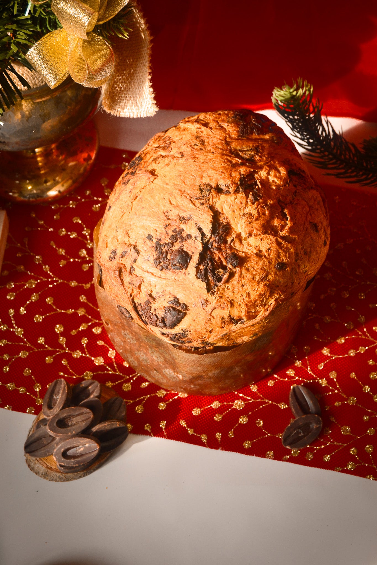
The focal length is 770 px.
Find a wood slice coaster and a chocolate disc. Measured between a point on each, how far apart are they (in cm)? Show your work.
Wood slice coaster: pixel (50, 462), depth ~ 62.9 cm
Chocolate disc: pixel (70, 421), depth ~ 61.7 cm
Gap in the image plane ~ 4.0 cm
Depth gap = 62.9 - 61.7 = 1.2 cm
Total distance = sqrt(gap in the image plane**2 + depth gap**2) = sqrt(4.0**2 + 1.2**2) = 4.2 cm
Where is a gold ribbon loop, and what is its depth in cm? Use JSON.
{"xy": [51, 57], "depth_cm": 53.0}
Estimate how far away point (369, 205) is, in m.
0.76
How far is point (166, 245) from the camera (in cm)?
54.0
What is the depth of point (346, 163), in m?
0.63
